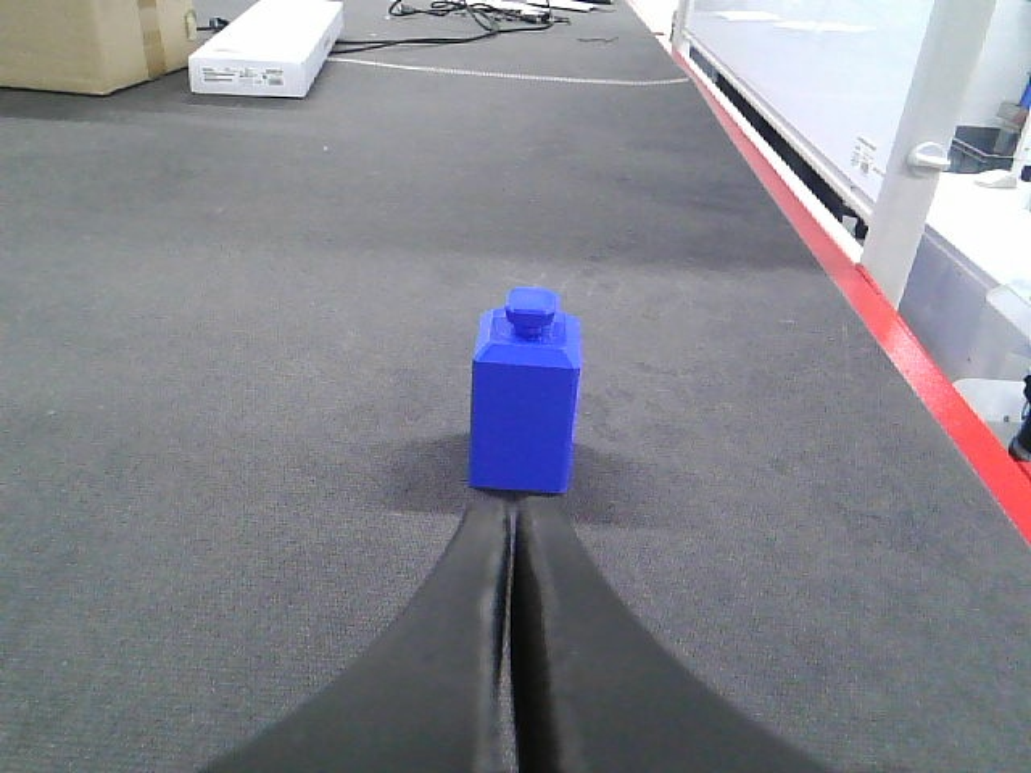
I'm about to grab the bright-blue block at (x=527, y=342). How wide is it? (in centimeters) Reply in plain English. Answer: For the bright-blue block at (x=527, y=342), the width is 4.5 centimeters.
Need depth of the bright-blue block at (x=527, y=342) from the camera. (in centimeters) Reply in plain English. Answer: The z-distance from the camera to the bright-blue block at (x=527, y=342) is 34.3 centimeters.
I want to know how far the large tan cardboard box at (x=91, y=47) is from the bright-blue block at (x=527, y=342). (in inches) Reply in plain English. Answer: A straight line from the large tan cardboard box at (x=91, y=47) to the bright-blue block at (x=527, y=342) would be 34.2 inches long.
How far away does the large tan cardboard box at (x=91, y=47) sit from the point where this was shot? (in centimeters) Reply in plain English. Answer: The large tan cardboard box at (x=91, y=47) has a depth from the camera of 94.8 centimeters.
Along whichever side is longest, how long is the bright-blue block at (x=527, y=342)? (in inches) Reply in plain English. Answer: At its longest, the bright-blue block at (x=527, y=342) measures roughly 3.7 inches.
